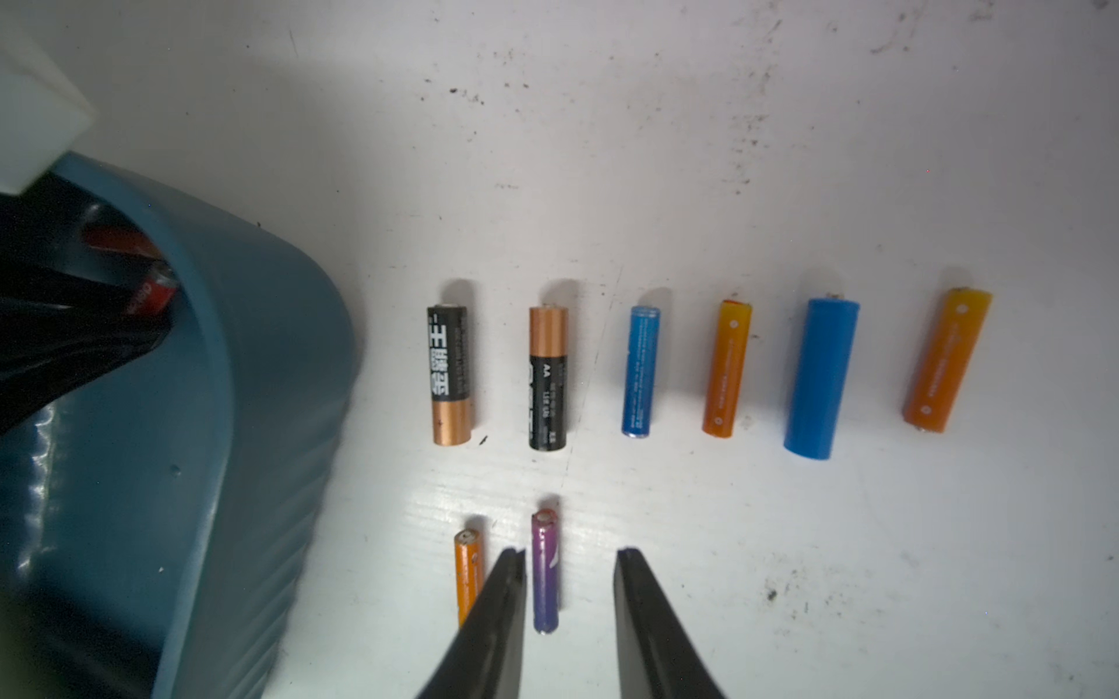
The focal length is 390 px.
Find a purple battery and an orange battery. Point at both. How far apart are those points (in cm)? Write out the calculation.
Purple battery: pixel (545, 520), depth ≈ 15.0 cm
Orange battery: pixel (957, 326), depth ≈ 12.3 cm
Gap across the image ≈ 14.7 cm
Depth gap = 15.0 - 12.3 = 2.7 cm
Total distance = sqrt(gap across the image^2 + depth gap^2) = sqrt(14.7^2 + 2.7^2) = 14.9 cm
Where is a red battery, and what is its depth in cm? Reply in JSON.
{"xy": [149, 302], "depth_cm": 15.3}
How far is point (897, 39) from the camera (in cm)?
12.2
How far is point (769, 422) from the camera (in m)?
0.14
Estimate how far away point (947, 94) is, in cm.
12.2
